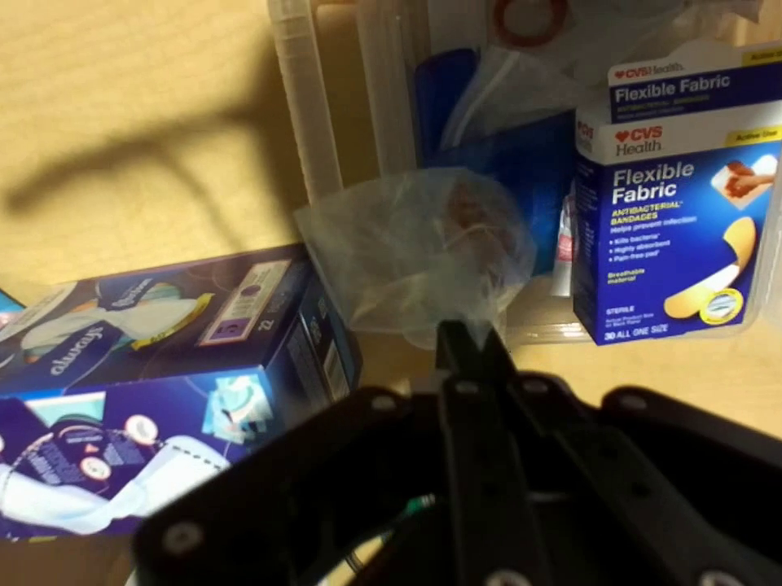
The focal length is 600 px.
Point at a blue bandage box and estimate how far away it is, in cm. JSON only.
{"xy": [675, 220], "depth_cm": 26.1}
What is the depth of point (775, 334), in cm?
35.0
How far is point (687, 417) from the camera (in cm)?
11.4
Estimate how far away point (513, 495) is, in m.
0.09
